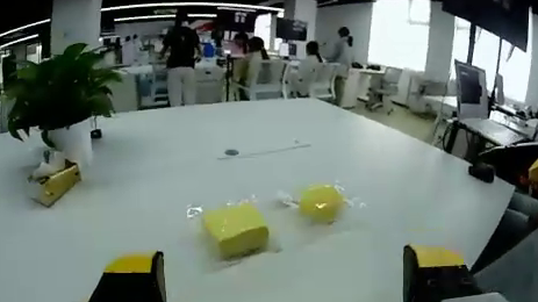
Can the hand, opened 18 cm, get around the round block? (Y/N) Y.
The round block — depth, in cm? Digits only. 43.0
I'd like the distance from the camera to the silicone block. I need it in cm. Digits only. 33.7
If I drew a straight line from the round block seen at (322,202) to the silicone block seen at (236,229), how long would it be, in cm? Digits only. 16.8
